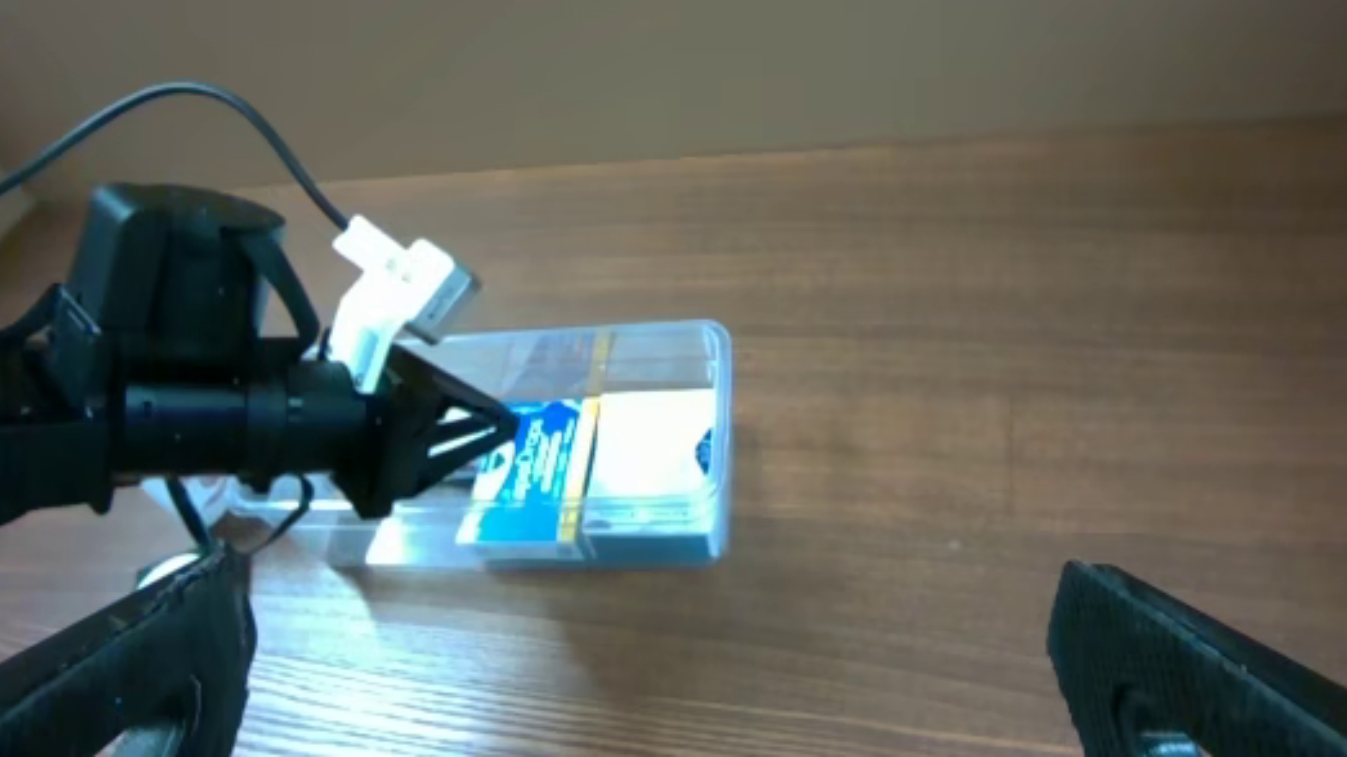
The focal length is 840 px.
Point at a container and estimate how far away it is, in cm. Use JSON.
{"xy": [632, 379], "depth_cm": 54.9}
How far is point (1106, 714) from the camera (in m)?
0.086
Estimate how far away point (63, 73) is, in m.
0.874
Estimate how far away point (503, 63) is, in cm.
78.0
